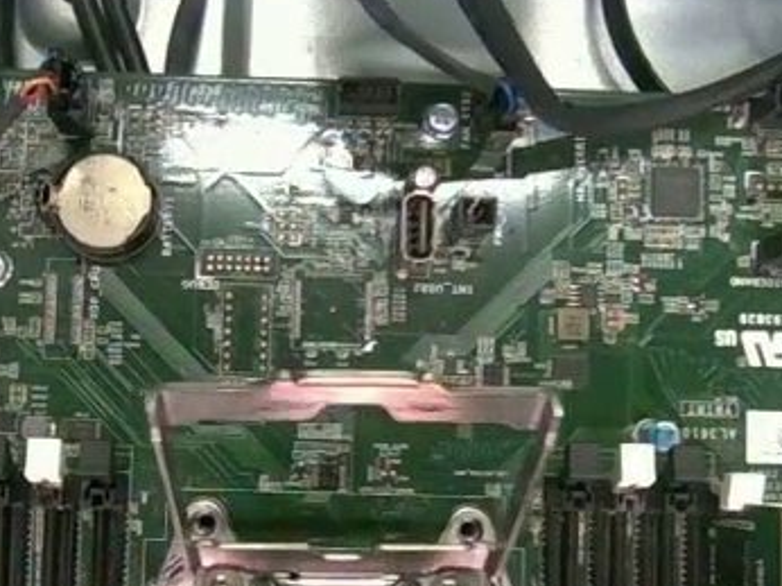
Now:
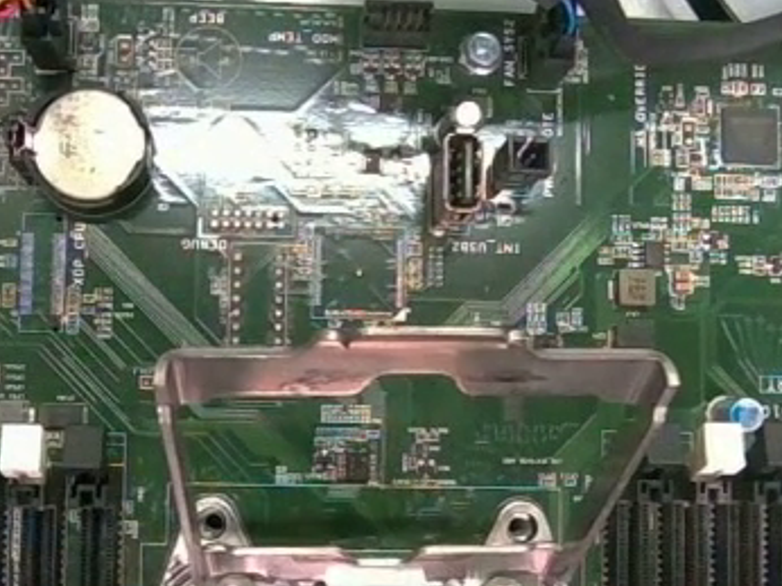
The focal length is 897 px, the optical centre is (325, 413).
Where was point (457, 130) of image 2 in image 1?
[415, 191]
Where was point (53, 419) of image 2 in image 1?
[71, 433]
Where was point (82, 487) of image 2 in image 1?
[94, 491]
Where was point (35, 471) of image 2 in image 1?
[54, 477]
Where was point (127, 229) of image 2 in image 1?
[135, 272]
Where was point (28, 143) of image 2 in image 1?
[52, 200]
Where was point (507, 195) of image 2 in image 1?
[462, 243]
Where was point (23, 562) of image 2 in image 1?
[44, 553]
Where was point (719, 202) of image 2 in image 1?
[648, 250]
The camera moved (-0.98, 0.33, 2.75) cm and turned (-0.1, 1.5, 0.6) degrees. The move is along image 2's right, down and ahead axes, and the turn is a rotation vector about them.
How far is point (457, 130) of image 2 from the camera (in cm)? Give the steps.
Match in image 1: (415, 191)
Lens distortion: small
Corrected for the turn = (415, 191) rotated by (0.1, -1.5, -0.6) degrees = (389, 189)
Parallax in x = 389 - 457 = -68 px
Pixels from centre = 389 - 325 = 64 px
Depth = (focal length · move right - pixels from centre · move ahead) / parallax = (897 · (-0.98) - 64 · 2.75) / (-68) = (-879.06 - 176) / (-68) = -1055.06 / (-68) = 15.5 cm
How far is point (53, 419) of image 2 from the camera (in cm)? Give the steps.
Match in image 1: (71, 433)
Lens distortion: small
Corrected for the turn = (71, 433) rotated by (0.1, -1.5, -0.6) degrees = (46, 434)
Parallax in y = 434 - 419 = 15 px
Pixels from centre = 434 - 413 = 21 px
Depth = (focal length · move down - pixels from centre · move ahead) / parallax = (897 · 0.33 - 21 · 2.75) / 15 = (296.01 - 57.75) / 15 = 238.26 / 15 = 15.9 cm
